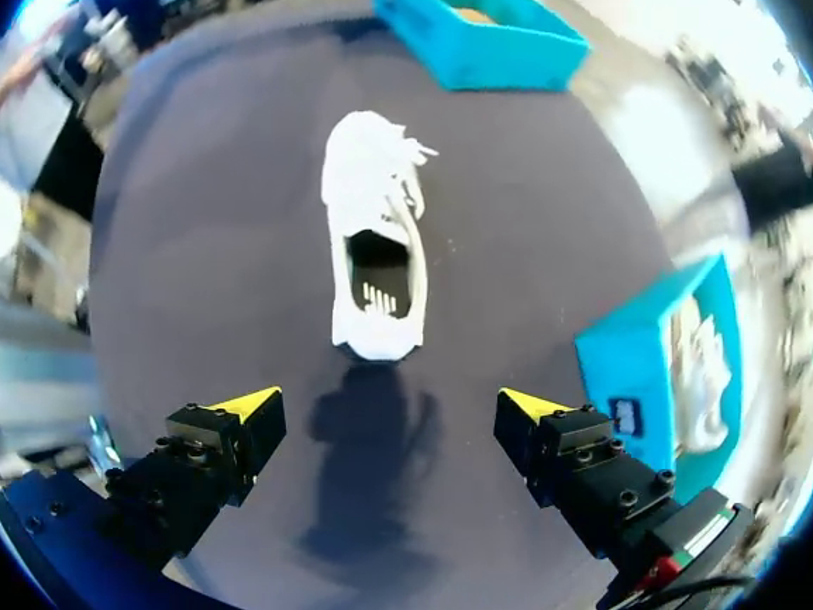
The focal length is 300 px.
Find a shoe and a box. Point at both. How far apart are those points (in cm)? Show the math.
Shoe: pixel (375, 228), depth ≈ 22.8 cm
Box: pixel (640, 364), depth ≈ 21.6 cm
Difference across the image ≈ 29.4 cm
Depth difference = 22.8 - 21.6 = 1.2 cm
Total distance = √(difference across the image² + depth difference²) = √(29.4² + 1.2²) = 29.4 cm
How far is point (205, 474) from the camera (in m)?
0.053
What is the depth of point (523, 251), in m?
0.347
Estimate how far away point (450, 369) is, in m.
0.306
